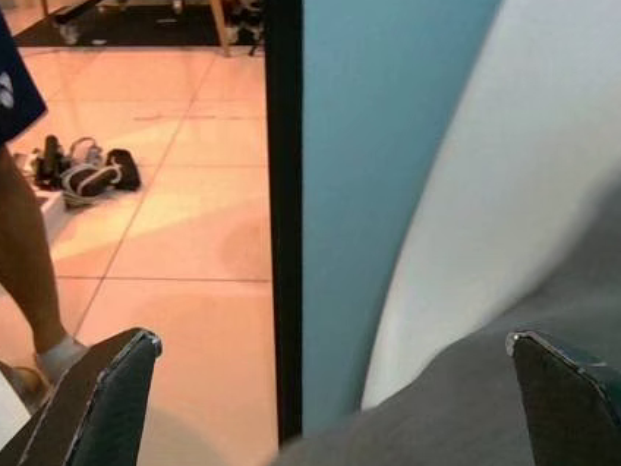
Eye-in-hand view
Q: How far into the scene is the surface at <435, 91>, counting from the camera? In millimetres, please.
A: Maybe 495 millimetres.
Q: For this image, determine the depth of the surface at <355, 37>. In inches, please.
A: That's 18.7 inches.
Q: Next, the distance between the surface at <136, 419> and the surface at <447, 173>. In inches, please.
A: I'd say 14.9 inches.
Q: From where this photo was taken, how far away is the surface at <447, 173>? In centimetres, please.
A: It's about 44.6 centimetres away.
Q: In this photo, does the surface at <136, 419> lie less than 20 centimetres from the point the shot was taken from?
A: Yep
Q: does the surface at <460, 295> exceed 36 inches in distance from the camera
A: Nope
